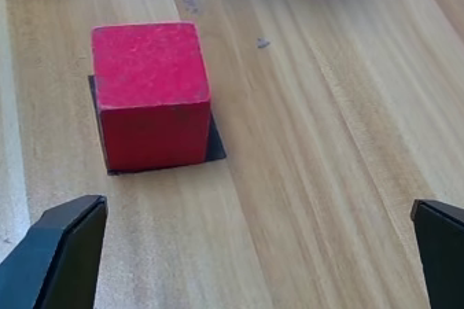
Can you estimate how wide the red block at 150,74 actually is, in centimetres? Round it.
4
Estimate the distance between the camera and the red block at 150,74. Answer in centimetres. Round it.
19
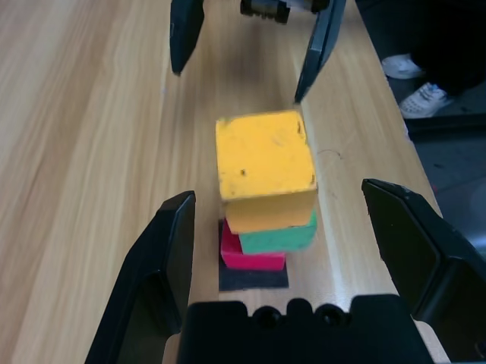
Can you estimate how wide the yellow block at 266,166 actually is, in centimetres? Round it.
4
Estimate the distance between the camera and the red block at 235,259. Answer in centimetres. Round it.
19
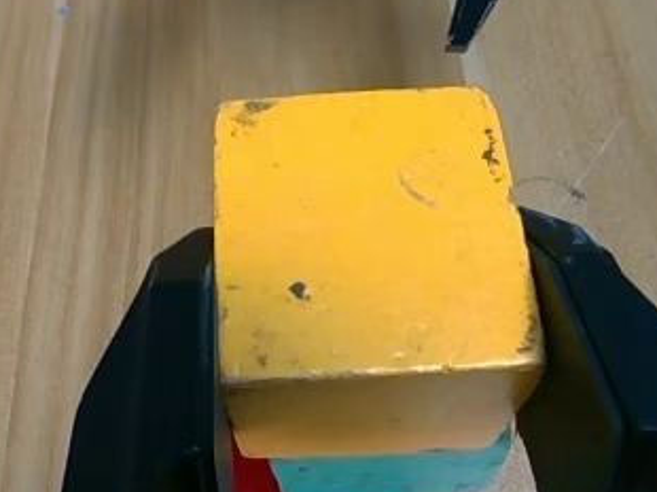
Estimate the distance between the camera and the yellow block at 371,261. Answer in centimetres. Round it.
11
